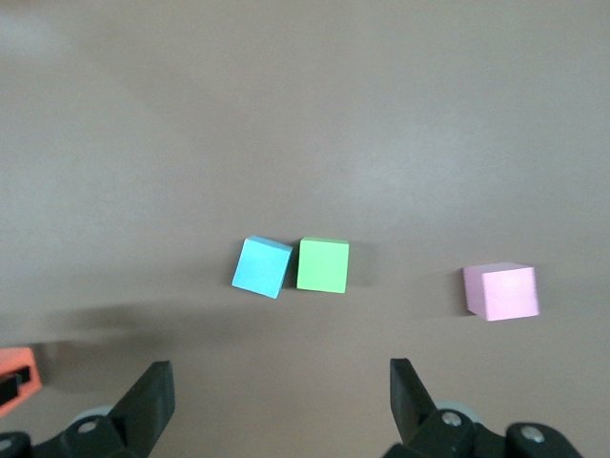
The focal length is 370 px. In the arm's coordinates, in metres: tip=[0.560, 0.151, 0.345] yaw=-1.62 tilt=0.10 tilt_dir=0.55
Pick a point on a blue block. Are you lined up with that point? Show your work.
Blue block: at (263, 260)
Where the gripper would land: (309, 271)
Error right in the picture ≈ -0.057 m
Error up in the picture ≈ 0.014 m
Picture right, in the arm's axes = (cos(yaw), sin(yaw)) = (cos(-1.62), sin(-1.62)) = (-0.049, -0.999)
Picture up, in the arm's axes = (-sin(yaw), cos(yaw)) = (0.999, -0.049)
Move = error right × picture right + error up × picture up = -0.057 × (-0.049, -0.999) + 0.014 × (0.999, -0.049) = (0.017, 0.056) m
New position = tip + move = (0.560, 0.151) + (0.017, 0.056) = (0.577, 0.207) m
Length of the move = √(0.017² + 0.056²) = 0.059 m
Lined up (within 0.02 m)? 0.059 ≥ 0.02, so no
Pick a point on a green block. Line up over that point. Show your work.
Green block: at (322, 257)
Where the gripper would land: (309, 271)
Error right in the picture ≈ 0.016 m
Error up in the picture ≈ 0.017 m
Picture right, in the arm's axes = (cos(yaw), sin(yaw)) = (cos(-1.62), sin(-1.62)) = (-0.049, -0.999)
Picture up, in the arm's axes = (-sin(yaw), cos(yaw)) = (0.999, -0.049)
Move = error right × picture right + error up × picture up = 0.016 × (-0.049, -0.999) + 0.017 × (0.999, -0.049) = (0.016, -0.017) m
New position = tip + move = (0.560, 0.151) + (0.016, -0.017) = (0.576, 0.134) m
Length of the move = √(0.016² + (-0.017)²) = 0.023 m
Lined up before the move (within 0.02 m)? 0.023 ≥ 0.02, so no
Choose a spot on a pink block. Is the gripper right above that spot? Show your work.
Pink block: at (500, 290)
Where the gripper would land: (309, 271)
Error right in the picture ≈ 0.234 m
Error up in the picture ≈ -0.027 m
Picture right, in the arm's axes = (cos(yaw), sin(yaw)) = (cos(-1.62), sin(-1.62)) = (-0.049, -0.999)
Picture up, in the arm's axes = (-sin(yaw), cos(yaw)) = (0.999, -0.049)
Move = error right × picture right + error up × picture up = 0.234 × (-0.049, -0.999) + (-0.027) × (0.999, -0.049) = (-0.038, -0.232) m
New position = tip + move = (0.560, 0.151) + (-0.038, -0.232) = (0.522, -0.081) m
Length of the move = √((-0.038)² + (-0.232)²) = 0.235 m
Lined up (within 0.02 m)? 0.235 ≥ 0.02, so no
